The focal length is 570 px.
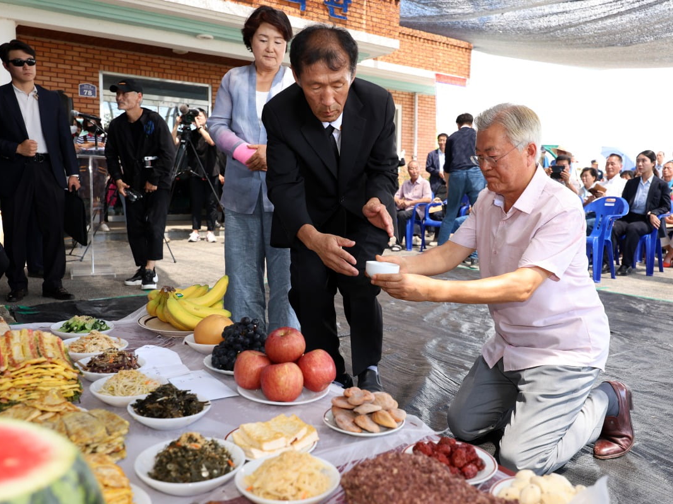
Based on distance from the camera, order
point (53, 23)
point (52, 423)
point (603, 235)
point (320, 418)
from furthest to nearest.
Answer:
point (53, 23), point (603, 235), point (320, 418), point (52, 423)

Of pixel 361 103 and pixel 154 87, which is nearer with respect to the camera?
pixel 361 103

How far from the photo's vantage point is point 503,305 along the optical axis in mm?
2162

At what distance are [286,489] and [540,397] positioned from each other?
1200mm

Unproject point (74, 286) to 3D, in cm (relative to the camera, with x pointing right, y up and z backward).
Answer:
(-257, -34, -565)

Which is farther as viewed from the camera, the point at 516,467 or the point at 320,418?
the point at 516,467

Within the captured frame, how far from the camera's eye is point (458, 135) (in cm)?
773

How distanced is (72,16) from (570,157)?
7568 mm

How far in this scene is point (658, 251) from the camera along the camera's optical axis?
8177 mm

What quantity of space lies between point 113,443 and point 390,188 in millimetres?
1648

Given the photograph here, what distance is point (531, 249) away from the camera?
1893 millimetres

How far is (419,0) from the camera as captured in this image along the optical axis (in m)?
9.62

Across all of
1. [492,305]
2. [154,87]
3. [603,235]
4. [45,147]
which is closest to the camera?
[492,305]

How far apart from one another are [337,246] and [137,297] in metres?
3.30

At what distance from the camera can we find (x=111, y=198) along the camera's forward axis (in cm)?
881

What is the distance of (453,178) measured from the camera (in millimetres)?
7936

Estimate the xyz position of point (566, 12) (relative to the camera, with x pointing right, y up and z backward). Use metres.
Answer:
(3.63, 3.78, -8.90)

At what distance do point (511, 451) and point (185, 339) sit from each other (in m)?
1.28

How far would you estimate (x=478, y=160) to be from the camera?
6.77 feet

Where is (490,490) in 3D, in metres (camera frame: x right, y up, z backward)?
(0.33, -0.52, -1.22)

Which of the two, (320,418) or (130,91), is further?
(130,91)

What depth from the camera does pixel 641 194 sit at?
7.78 meters

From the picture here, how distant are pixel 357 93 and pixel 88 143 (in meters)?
8.51
